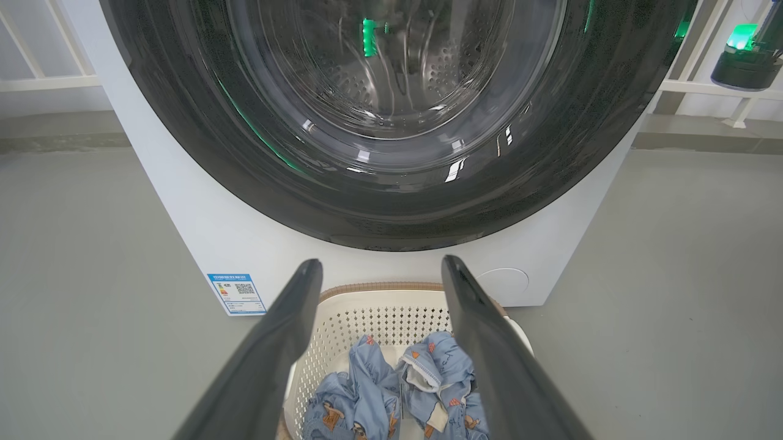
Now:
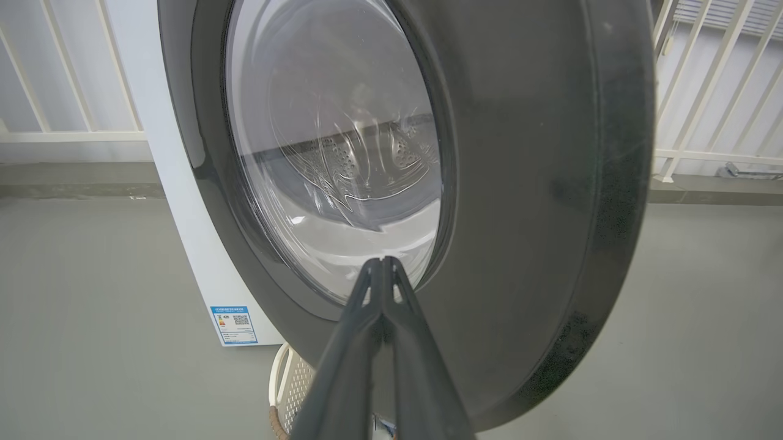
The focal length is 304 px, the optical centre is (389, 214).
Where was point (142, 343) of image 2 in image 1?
[143, 309]
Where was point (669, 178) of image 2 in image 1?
[741, 123]
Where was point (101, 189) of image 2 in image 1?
[104, 139]
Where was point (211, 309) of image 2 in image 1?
[209, 276]
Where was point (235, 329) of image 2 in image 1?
[239, 298]
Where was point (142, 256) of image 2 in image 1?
[146, 212]
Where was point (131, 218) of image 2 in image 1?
[136, 170]
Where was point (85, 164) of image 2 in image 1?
[87, 113]
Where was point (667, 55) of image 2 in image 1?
out of view
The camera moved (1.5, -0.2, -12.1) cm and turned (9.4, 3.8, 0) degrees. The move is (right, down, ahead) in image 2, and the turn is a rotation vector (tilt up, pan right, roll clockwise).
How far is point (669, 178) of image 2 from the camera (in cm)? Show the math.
Same point in image 1: (741, 123)
Lens distortion: too large to triangulate
Depth by eye ≈ 137.2 cm
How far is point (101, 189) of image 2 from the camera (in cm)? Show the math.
Same point in image 1: (104, 139)
Lens distortion: too large to triangulate
Depth by eye ≈ 119.6 cm
